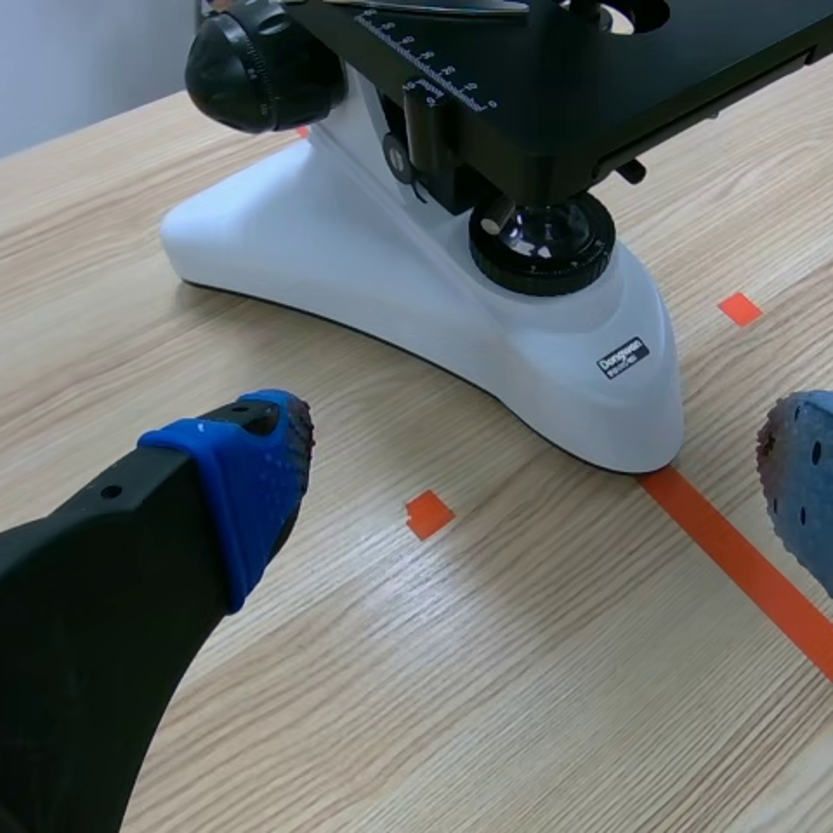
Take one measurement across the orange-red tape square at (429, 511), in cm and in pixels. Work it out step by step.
True size: about 2.0 cm
Edge pixels: (408, 527), (443, 502)
Apparent size = sqrt((443 - 408)^2 + (527 - 502)^2) = 43 px
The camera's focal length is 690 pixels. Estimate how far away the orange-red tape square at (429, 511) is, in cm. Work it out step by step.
Distance = focal length * true size / apparent size = 690 * 2.0 / 43 = 32.1 cm
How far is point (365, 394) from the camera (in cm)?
35.5
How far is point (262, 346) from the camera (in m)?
0.372
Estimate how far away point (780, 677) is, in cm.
28.2
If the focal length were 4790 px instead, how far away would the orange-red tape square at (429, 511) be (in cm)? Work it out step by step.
Distance = focal length * true size / apparent size = 4790 * 2.0 / 43 = 222.8 cm
